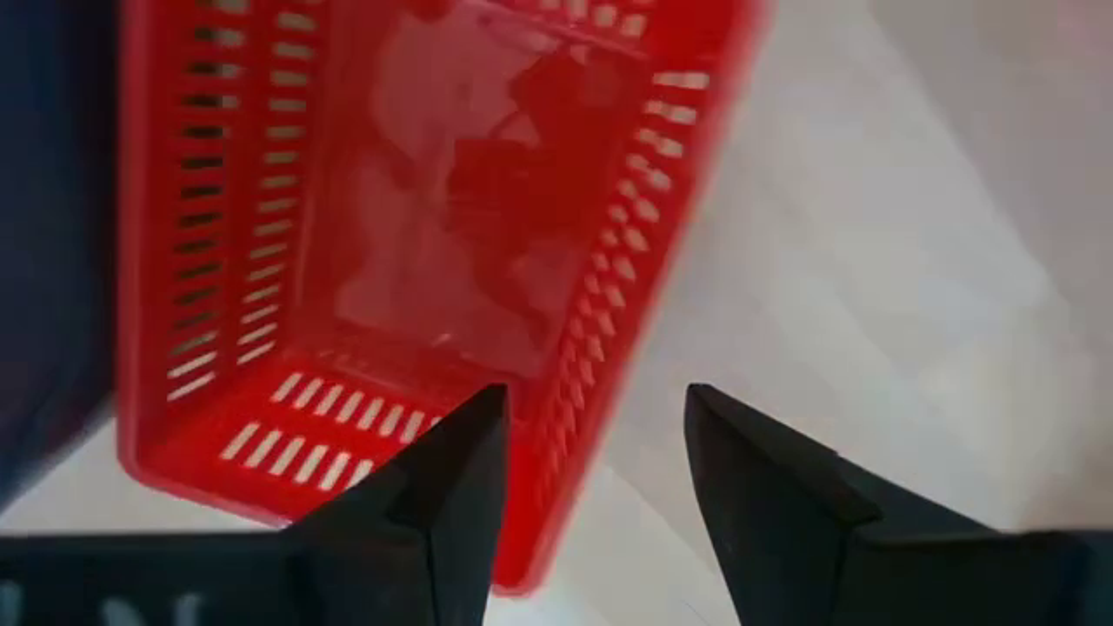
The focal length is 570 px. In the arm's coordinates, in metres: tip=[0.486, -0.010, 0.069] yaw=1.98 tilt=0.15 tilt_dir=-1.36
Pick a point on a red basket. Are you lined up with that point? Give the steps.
Red basket: at (414, 164)
Going straight down, the gripper lands at: (619, 322)
Offset right in the image: about -0.063 m
Offset up in the image: about 0.039 m
Image right, in the arm's axes = (cos(yaw), sin(yaw)) = (cos(1.98), sin(1.98)) = (-0.398, 0.917)
Image up, in the arm's axes = (-sin(yaw), cos(yaw)) = (-0.917, -0.398)
Move = offset right * image right + offset up * image up = -0.063 * (-0.398, 0.917) + 0.039 * (-0.917, -0.398) = (-0.011, -0.073) m
Goal = tip + move = (0.486, -0.010) + (-0.011, -0.073) = (0.475, -0.083) m
Length of the move = sqrt((-0.011)^2 + (-0.073)^2) = 0.074 m
Lined up (within 0.02 m)? 0.074 >= 0.02, so no
